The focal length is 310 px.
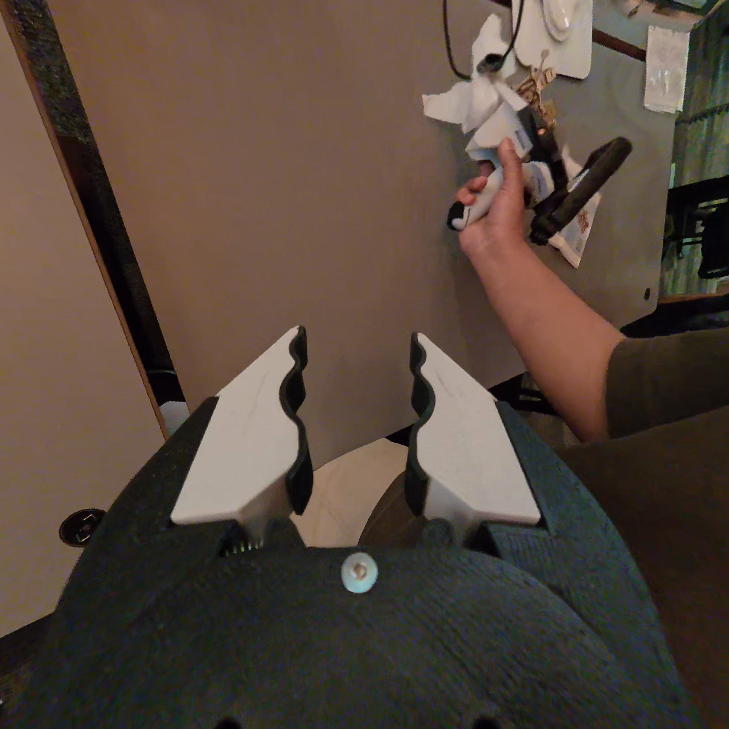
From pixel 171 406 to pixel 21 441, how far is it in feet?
0.343

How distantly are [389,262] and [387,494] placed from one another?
0.304 m

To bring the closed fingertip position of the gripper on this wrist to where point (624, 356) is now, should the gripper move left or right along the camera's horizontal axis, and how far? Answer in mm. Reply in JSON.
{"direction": "right", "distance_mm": 282}

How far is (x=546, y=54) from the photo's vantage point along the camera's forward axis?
498 mm

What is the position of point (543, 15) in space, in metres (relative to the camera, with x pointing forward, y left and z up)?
(0.486, -0.285, 0.554)

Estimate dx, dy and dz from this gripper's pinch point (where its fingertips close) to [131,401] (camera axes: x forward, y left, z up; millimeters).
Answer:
(117, 205, -47)

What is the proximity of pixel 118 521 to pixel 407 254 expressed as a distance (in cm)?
42.4

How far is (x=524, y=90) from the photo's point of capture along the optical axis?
1.401 ft

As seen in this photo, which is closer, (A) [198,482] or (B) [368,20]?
(A) [198,482]

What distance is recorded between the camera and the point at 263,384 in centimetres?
9.8

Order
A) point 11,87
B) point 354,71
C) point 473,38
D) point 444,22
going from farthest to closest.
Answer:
point 473,38 > point 444,22 > point 354,71 > point 11,87

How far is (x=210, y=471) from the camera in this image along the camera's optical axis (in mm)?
71

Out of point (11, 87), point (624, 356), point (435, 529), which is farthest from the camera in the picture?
point (624, 356)

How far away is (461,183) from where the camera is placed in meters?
0.458

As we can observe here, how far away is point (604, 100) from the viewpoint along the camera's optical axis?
0.611 meters

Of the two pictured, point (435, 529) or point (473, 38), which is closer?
point (435, 529)

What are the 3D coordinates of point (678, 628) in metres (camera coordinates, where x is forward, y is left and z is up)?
(0.148, -0.152, -0.128)

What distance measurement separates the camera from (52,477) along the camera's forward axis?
0.819 ft

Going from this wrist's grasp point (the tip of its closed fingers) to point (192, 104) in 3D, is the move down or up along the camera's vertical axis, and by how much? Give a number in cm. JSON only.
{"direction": "up", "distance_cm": 22.6}

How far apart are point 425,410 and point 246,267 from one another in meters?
0.293

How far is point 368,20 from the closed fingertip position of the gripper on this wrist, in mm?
431

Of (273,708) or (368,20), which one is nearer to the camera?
(273,708)

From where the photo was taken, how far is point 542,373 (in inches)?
15.04

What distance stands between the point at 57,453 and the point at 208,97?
1.124ft

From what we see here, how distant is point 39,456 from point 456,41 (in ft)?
2.184

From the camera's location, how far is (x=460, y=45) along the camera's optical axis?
42.1 centimetres

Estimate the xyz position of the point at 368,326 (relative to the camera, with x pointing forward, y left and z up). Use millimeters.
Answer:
(414, -6, 51)
